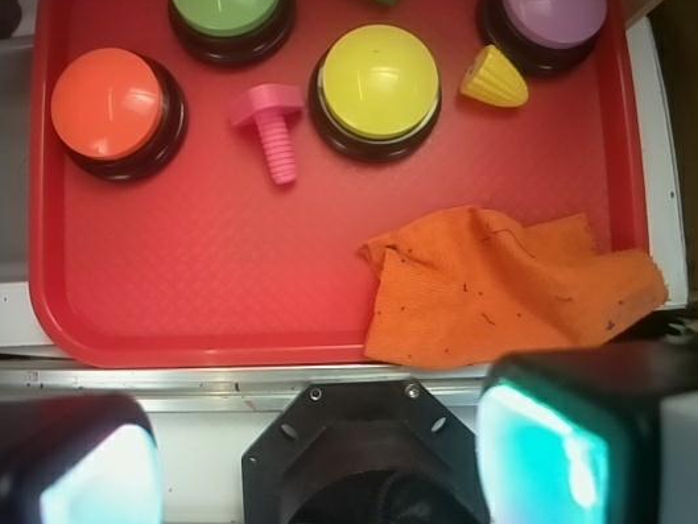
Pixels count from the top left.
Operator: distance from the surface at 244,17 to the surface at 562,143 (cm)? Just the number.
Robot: 23.2
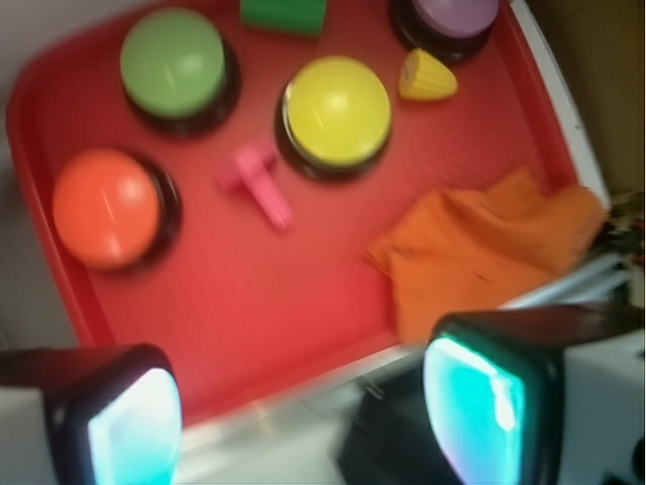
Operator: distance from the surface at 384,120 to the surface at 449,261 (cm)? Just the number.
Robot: 11.2
